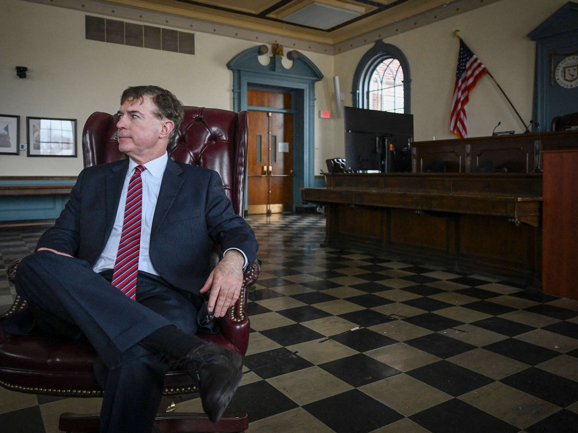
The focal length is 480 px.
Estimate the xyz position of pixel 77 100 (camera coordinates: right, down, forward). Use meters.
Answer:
(-3.53, -1.94, 7.99)

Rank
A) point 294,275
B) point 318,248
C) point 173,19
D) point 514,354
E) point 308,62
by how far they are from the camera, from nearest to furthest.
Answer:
point 514,354 < point 294,275 < point 318,248 < point 173,19 < point 308,62

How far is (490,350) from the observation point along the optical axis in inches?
99.0

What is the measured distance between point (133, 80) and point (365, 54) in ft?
15.1

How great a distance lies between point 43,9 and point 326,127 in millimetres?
5882

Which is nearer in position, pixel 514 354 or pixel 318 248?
pixel 514 354

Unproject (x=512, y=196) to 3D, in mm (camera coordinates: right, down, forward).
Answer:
(1720, -150, 3734)

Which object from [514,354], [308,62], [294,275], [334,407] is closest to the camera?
[334,407]

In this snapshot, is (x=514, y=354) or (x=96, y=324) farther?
(x=514, y=354)

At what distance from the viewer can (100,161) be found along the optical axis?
7.31 feet

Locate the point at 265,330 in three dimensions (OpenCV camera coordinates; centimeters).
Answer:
(-14, 67, 285)

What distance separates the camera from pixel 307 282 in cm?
411

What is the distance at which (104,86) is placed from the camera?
8198mm

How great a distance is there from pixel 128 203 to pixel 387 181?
3984mm

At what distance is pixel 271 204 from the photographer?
1060cm

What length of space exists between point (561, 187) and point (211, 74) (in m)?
7.16

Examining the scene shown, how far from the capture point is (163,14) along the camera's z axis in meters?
8.63

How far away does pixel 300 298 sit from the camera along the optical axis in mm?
3582

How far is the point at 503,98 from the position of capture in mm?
7451

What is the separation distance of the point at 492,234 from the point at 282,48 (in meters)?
7.08

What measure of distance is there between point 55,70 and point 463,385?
7.90 metres

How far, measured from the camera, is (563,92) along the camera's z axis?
22.0ft

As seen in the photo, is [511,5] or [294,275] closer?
[294,275]
